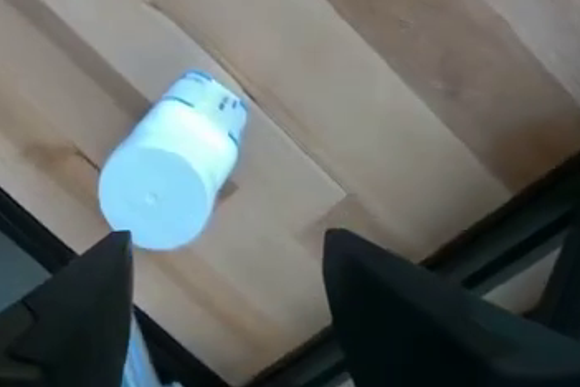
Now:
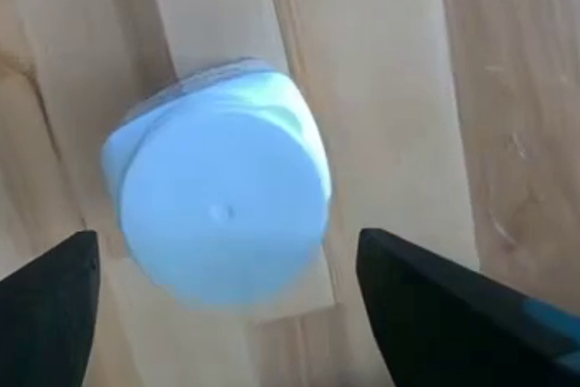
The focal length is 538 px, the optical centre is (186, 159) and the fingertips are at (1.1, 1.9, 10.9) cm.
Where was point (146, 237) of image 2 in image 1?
[127, 227]
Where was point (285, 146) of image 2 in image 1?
[169, 160]
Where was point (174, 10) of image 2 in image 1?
[128, 69]
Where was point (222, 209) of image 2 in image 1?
[154, 201]
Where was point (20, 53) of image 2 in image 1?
[66, 144]
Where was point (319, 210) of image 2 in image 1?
[201, 187]
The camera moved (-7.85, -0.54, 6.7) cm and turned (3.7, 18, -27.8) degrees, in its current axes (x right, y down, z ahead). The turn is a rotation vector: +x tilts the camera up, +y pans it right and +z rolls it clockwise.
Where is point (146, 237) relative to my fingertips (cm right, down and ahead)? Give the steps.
Same point in image 1: (127, 227)
Lens distortion: small
With the camera's turn undone = (127, 227) rotated by (-3.7, -18, 27.8) degrees = (-89, 187)
Parallax in x = -89 - 146 = -235 px
Pixels from centre = -89 - 186 = -275 px
Depth = (focal length · move right - pixels from centre · move ahead) / parallax = (538 · (-7.85) - (-275) · 6.7) / (-235) = (-4223.3 - (-1842.5)) / (-235) = -2380.8 / (-235) = 10.1 cm
Right of the camera = (x - centre x) · depth / focal length = (146 - 186) · 10.1 / 538 = -0.8 cm
Down from the camera = (y - centre y) · depth / focal length = (237 - 159) · 10.1 / 538 = 1.5 cm
Offset = (right, down, depth) - fingertips = (-0.8, 1.5, 10.1) - (1.1, 1.9, 10.9) = (-1.9, -0.4, -0.8) cm
If I closed now, would that point be between the fingertips? yes
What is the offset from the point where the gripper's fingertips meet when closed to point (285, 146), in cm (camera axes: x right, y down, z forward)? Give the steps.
Same point in image 1: (169, 160)
Lens distortion: small
With the camera's turn undone = (169, 160) rotated by (-3.7, -18, 27.8) degrees = (-8, 144)
Parallax in x = -8 - 285 = -293 px
Pixels from centre = -8 - 186 = -194 px
Depth = (focal length · move right - pixels from centre · move ahead) / parallax = (538 · (-7.85) - (-194) · 6.7) / (-293) = (-4223.3 - (-1299.8)) / (-293) = -2923.5 / (-293) = 10.0 cm
Right of the camera = (x - centre x) · depth / focal length = (285 - 186) · 10.0 / 538 = 1.8 cm
Down from the camera = (y - centre y) · depth / focal length = (146 - 159) · 10.0 / 538 = -0.2 cm
Offset = (right, down, depth) - fingertips = (1.8, -0.2, 10.0) - (1.1, 1.9, 10.9) = (0.7, -2.1, -0.9) cm
If I closed now, would that point be between the fingertips? no
